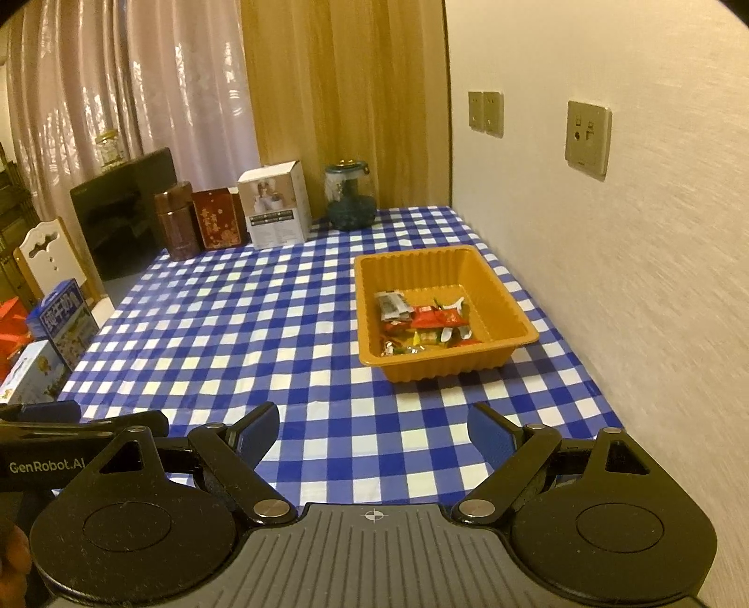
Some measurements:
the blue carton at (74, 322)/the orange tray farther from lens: The blue carton.
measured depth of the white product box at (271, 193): 747 mm.
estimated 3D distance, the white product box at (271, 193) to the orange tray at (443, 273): 439 mm.
